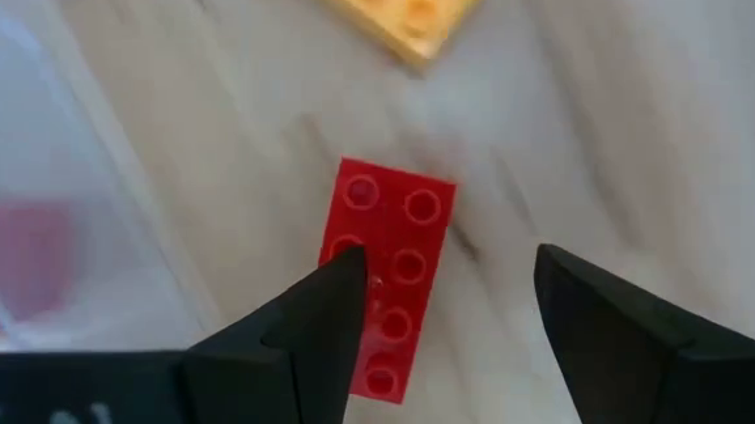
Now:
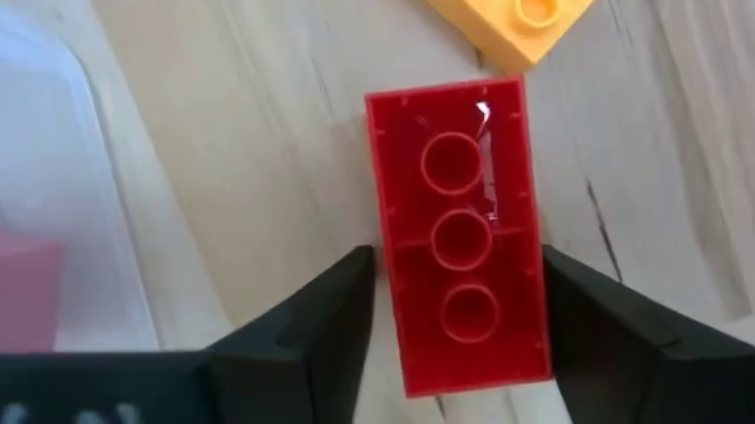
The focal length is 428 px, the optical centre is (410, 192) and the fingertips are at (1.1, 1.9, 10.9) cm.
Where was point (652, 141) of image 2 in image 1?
[545, 114]
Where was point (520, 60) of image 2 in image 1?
[418, 58]
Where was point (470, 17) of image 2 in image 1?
[375, 27]
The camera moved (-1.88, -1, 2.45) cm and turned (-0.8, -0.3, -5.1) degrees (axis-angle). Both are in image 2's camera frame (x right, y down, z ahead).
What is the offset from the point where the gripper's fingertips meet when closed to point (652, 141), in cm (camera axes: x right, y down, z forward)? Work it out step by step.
Match in image 1: (545, 114)
Lens distortion: small
Without the rotation = (545, 114) rotated by (0.8, 0.3, 5.1) degrees = (554, 120)
Shift in x = 554 - 652 = -98 px
Pixels from centre = 554 - 410 = 144 px
Depth = (focal length * move right - pixels from centre * move ahead) / shift = (428 * (-1.88) - 144 * 2.45) / (-98) = (-804.64 - 352.8) / (-98) = -1157.44 / (-98) = 11.8 cm
Right of the camera = (x - centre x) * depth / focal length = (652 - 410) * 11.8 / 428 = 6.7 cm
Down from the camera = (y - centre y) * depth / focal length = (141 - 192) * 11.8 / 428 = -1.4 cm
Offset = (right, down, depth) - fingertips = (6.7, -1.4, 11.8) - (1.1, 1.9, 10.9) = (5.6, -3.3, 0.9) cm
Between the fingers? no
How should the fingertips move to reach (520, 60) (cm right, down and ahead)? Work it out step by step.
Match in image 1: (418, 58)
Lens distortion: small
Without the rotation = (418, 58) rotated by (0.8, 0.3, 5.1) degrees = (432, 53)
Shift in x = 432 - 520 = -88 px
Pixels from centre = 432 - 410 = 22 px
Depth = (focal length * move right - pixels from centre * move ahead) / shift = (428 * (-1.88) - 22 * 2.45) / (-88) = (-804.64 - 53.9) / (-88) = -858.54 / (-88) = 9.8 cm
Right of the camera = (x - centre x) * depth / focal length = (520 - 410) * 9.8 / 428 = 2.5 cm
Down from the camera = (y - centre y) * depth / focal length = (60 - 192) * 9.8 / 428 = -3.0 cm
Offset = (right, down, depth) - fingertips = (2.5, -3.0, 9.8) - (1.1, 1.9, 10.9) = (1.4, -4.9, -1.1) cm
Between the fingers? no
